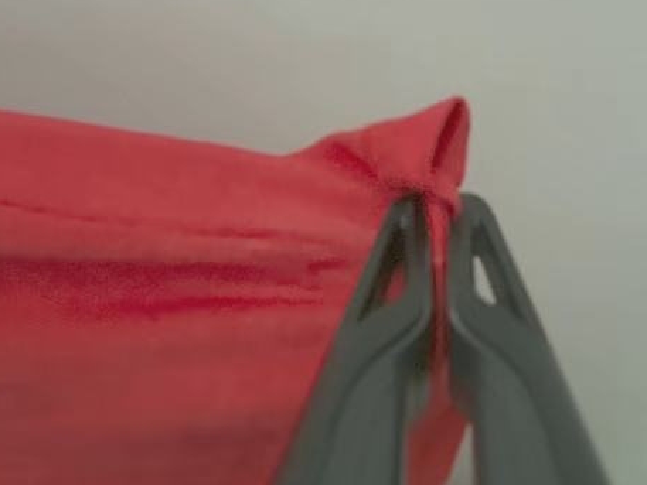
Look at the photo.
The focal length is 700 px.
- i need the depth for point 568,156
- I'd estimate 239 mm.
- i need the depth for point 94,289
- I'd estimate 179 mm.
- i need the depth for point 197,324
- I'd estimate 168 mm.
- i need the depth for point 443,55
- I'd estimate 227 mm.
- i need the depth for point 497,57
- I'd estimate 223 mm.
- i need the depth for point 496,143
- I'd estimate 243 mm.
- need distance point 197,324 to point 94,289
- About 29 mm, straight-line.
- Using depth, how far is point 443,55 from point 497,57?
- It comes to 18 mm.
